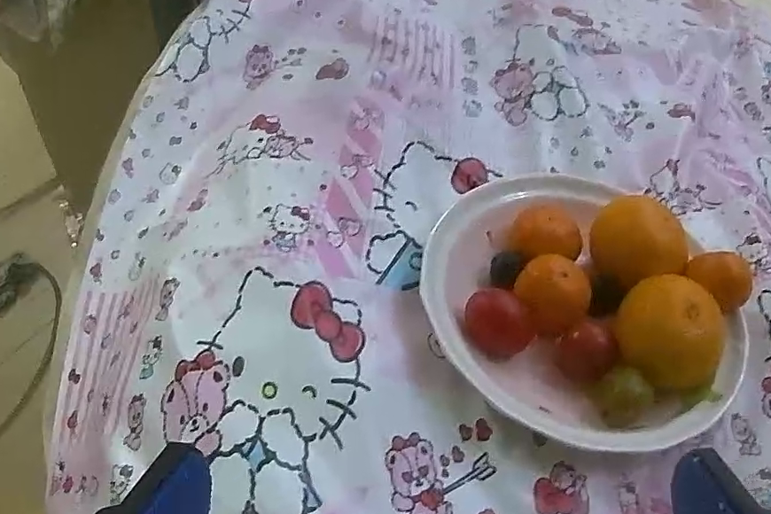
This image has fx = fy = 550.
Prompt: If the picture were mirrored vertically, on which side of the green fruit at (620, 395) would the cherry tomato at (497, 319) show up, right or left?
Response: left

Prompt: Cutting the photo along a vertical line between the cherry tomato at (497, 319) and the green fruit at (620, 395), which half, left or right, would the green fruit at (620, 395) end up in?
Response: right

